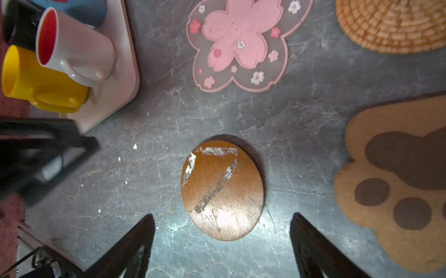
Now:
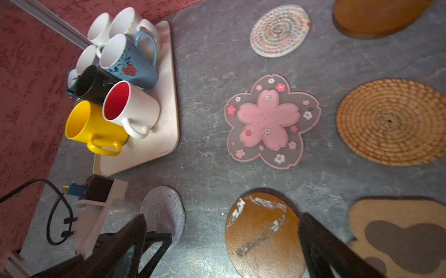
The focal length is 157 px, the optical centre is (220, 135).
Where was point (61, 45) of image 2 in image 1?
out of view
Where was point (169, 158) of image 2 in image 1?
[134, 106]
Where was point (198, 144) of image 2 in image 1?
[161, 82]
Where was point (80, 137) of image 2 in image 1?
[19, 92]
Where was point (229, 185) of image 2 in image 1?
[200, 124]
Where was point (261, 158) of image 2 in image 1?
[235, 82]
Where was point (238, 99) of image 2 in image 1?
[202, 8]
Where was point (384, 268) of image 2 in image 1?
[386, 190]
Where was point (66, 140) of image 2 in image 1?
[33, 108]
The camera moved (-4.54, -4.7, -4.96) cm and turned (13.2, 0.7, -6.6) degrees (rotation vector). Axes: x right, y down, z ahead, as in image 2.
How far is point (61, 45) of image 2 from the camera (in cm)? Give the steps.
In image 1: out of view, so can't triangulate
Depth by eye ≈ 59.8 cm
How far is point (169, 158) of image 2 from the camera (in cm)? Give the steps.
In image 1: (134, 106)
Lens distortion: small
Corrected for the turn = (134, 106) rotated by (-13.2, -0.7, 6.6) degrees = (135, 133)
Disparity in x = 135 - 169 = -34 px
Pixels from centre = 135 - 220 = -85 px
Depth = (focal length * move right - pixels from centre * move ahead) / disparity = (157 * (-4.54) - (-85) * (-4.96)) / (-34) = (-712.78 - 421.6) / (-34) = -1134.38 / (-34) = 33.4 cm
